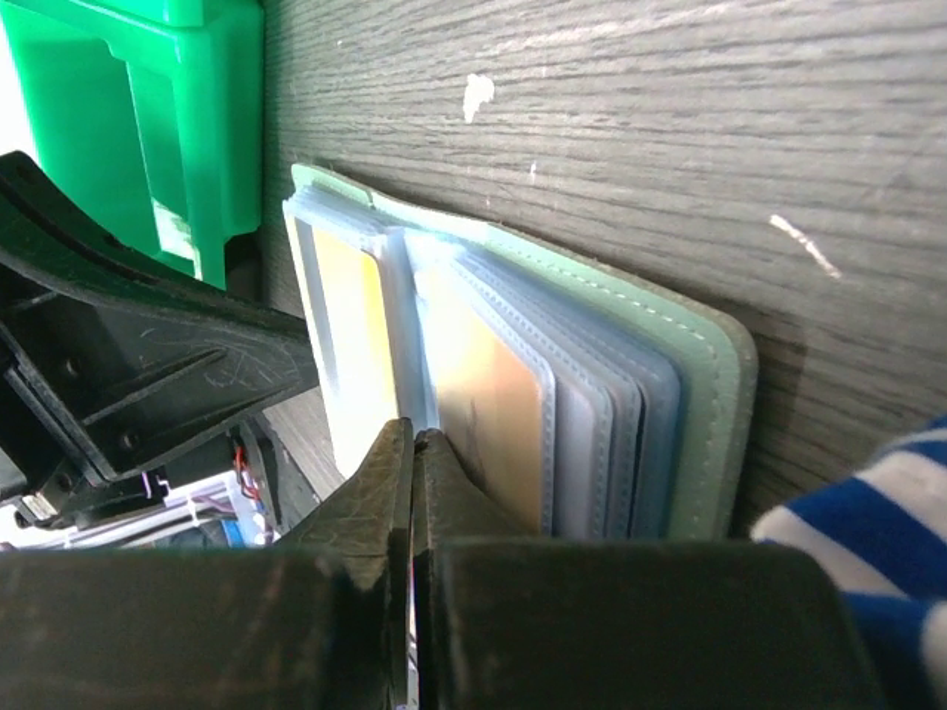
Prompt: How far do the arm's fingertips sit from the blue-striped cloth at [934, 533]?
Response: Around 112 millimeters, I'd say.

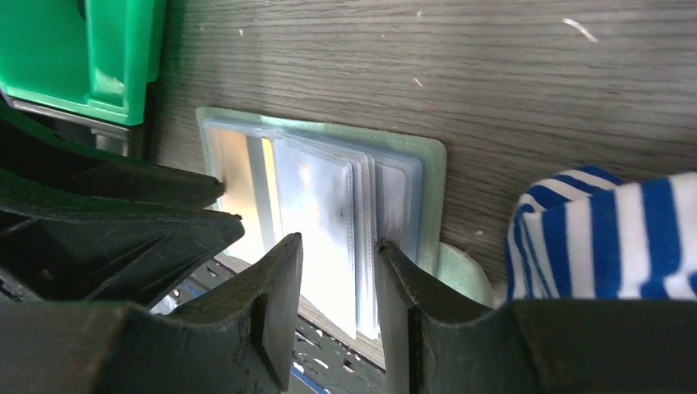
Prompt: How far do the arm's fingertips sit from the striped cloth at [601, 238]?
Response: Around 95 millimeters, I'd say.

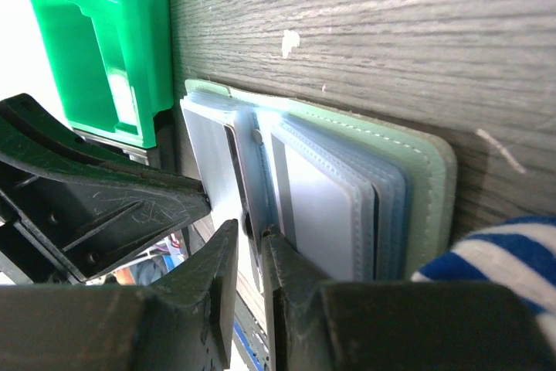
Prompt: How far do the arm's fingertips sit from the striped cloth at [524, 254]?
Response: Around 112 millimeters, I'd say.

